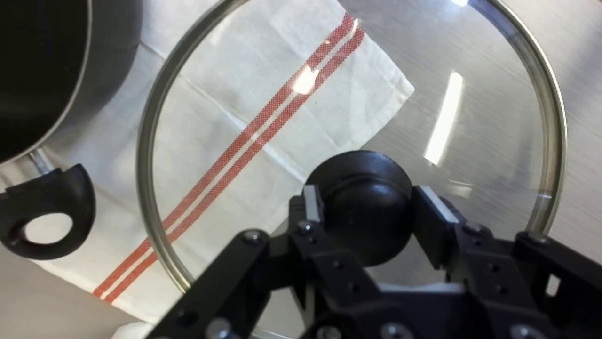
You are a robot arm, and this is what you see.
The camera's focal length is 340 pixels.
The depth of the pot at <42, 80> is 12.1 in.
Looking through the camera, point <403, 148> is about 13.1 in away.
The distance from the camera to point <430, 302> is 3.6 in.
The distance of the pot at <42, 80> from the lid at <381, 118> is about 12.1 in.
The distance separating point <403, 148> and point <430, 302> is roughly 10.0 in.
